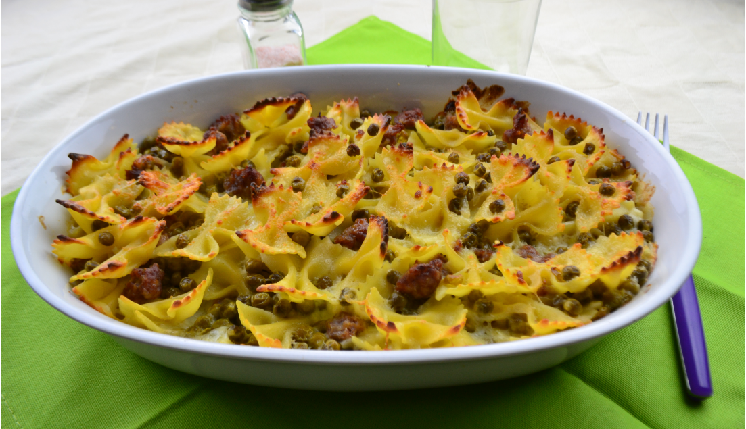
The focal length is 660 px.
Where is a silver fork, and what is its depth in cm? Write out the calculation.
Pixel: (686, 313)
Endpoints: (648, 114), (702, 398)
Span in the image = √((702 − 648)² + (398 − 114)²) = 289 px
Actual span ≈ 13.8 cm
Distance = focal length × actual span ÷ span in the image = 660 × 13.8 ÷ 289 = 31.5 cm
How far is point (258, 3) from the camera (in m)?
0.444
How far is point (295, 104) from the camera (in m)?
0.390
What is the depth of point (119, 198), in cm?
34.8
